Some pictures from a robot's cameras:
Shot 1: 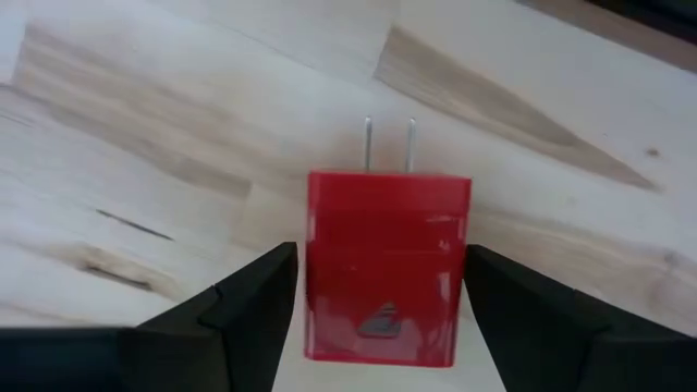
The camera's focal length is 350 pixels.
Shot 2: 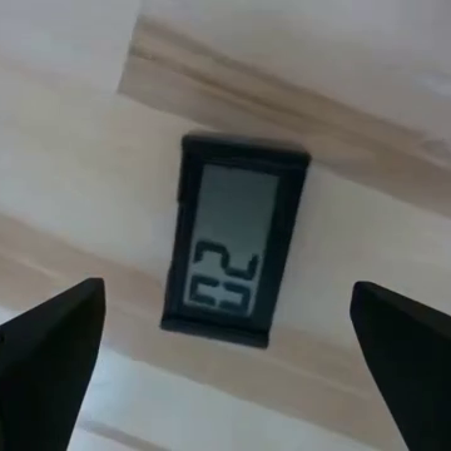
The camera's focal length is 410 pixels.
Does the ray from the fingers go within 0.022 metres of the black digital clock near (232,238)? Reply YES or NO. YES
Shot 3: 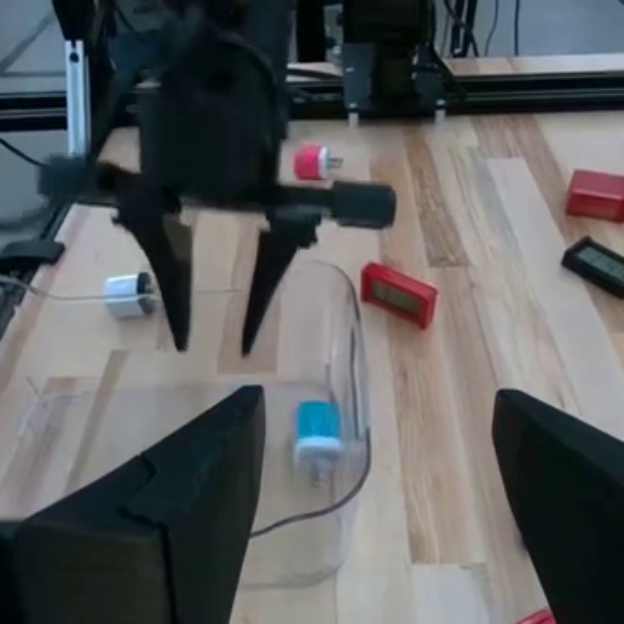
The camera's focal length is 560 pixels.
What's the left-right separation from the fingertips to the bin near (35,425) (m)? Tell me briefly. Around 0.222 metres to the left.
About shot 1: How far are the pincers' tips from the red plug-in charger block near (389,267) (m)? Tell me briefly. Close to 0.011 metres.
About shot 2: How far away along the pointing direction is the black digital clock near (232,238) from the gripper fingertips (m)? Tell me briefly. 0.020 metres in the pointing direction.
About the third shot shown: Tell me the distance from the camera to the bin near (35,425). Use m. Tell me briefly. Its depth is about 0.405 metres.
